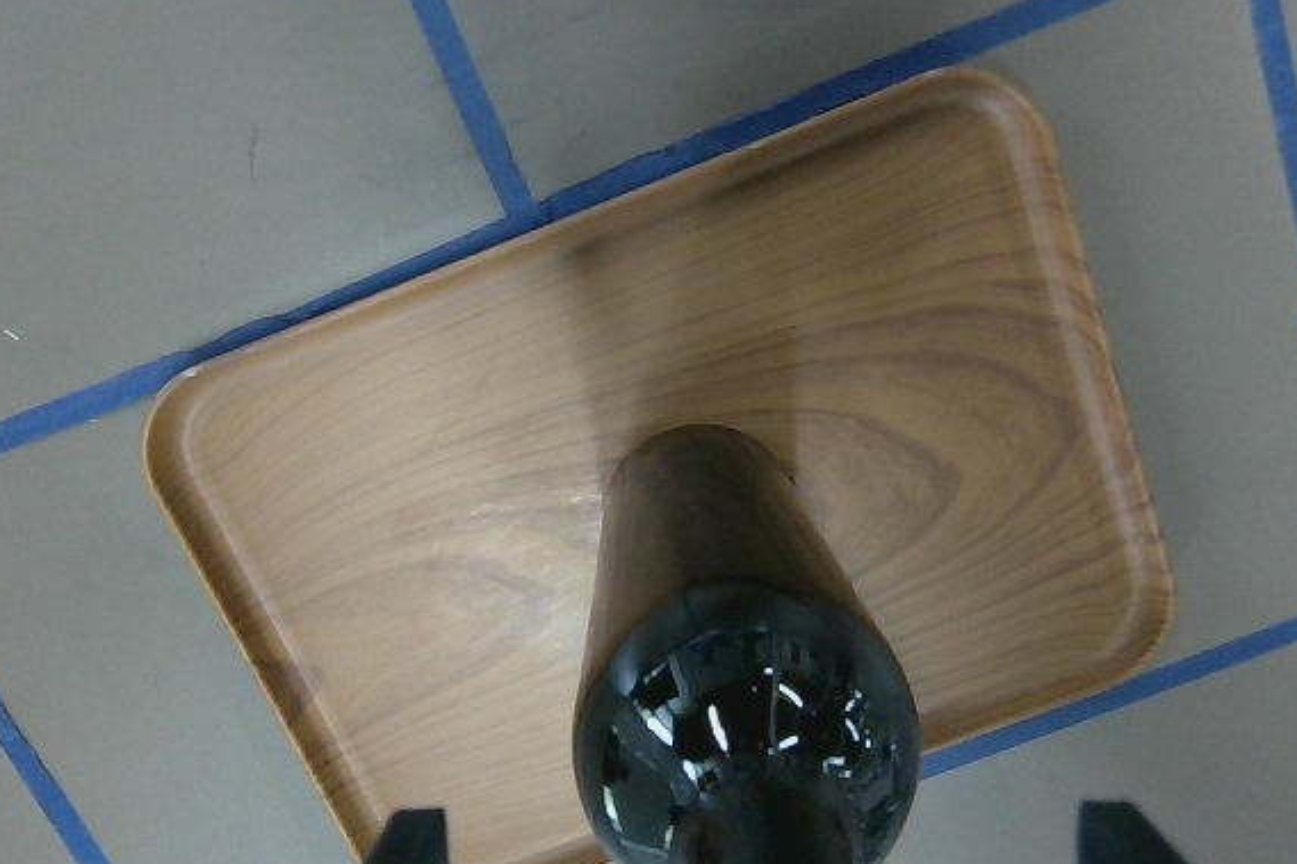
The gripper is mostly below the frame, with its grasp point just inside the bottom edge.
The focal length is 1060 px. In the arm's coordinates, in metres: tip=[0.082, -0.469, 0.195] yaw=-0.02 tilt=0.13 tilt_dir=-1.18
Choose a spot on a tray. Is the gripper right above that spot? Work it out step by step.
Tray: pixel (858, 290)
Going straight down, the gripper lands at: (734, 732)
Offset right in the image: about 0.061 m
Offset up in the image: about 0.065 m
Image right, in the arm's axes = (cos(yaw), sin(yaw)) = (cos(-0.02), sin(-0.02)) = (1.000, -0.020)
Image up, in the arm's axes = (-sin(yaw), cos(yaw)) = (0.020, 1.000)
Move = offset right * image right + offset up * image up = 0.061 * (1.000, -0.020) + 0.065 * (0.020, 1.000) = (0.062, 0.064) m
New position = tip + move = (0.082, -0.469) + (0.062, 0.064) = (0.144, -0.405) m
Distance to move = sqrt(0.062^2 + 0.064^2) = 0.089 m
Lined up (within 0.02 m)? 0.089 >= 0.02, so no
